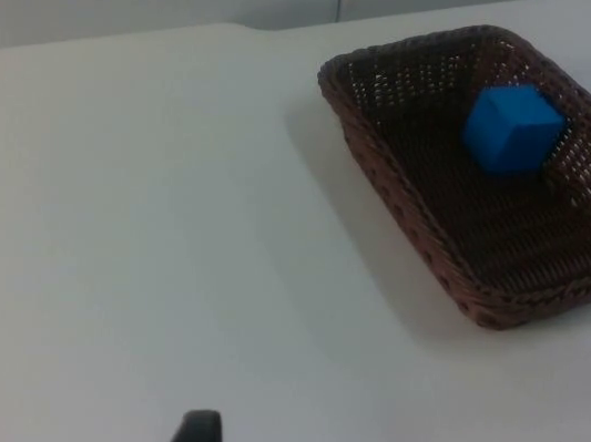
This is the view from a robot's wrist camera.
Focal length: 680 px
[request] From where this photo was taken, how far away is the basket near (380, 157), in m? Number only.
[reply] 0.50
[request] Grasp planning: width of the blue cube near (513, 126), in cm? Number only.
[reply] 7
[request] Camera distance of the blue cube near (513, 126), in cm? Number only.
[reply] 53
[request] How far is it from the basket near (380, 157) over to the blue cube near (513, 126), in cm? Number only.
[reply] 11
